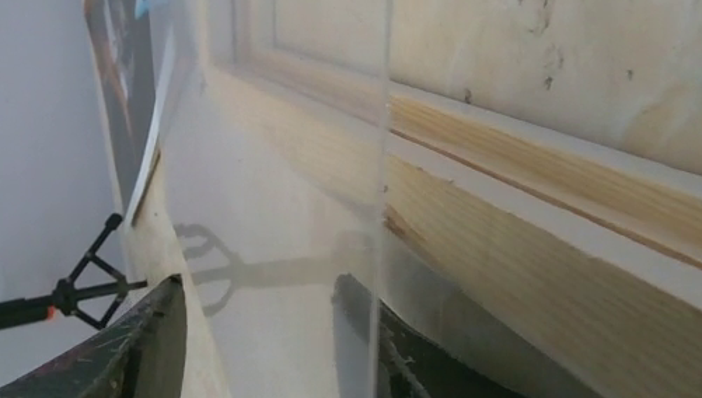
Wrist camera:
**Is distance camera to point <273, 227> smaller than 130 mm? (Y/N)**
N

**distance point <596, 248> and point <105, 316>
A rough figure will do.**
approx. 688 mm

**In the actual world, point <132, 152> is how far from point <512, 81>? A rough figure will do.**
approx. 460 mm

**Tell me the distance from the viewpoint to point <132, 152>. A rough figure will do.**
approx. 508 mm

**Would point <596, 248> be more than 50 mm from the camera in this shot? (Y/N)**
Y

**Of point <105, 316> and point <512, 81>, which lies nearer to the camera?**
point <512, 81>

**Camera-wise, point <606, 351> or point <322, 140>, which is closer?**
point <606, 351>

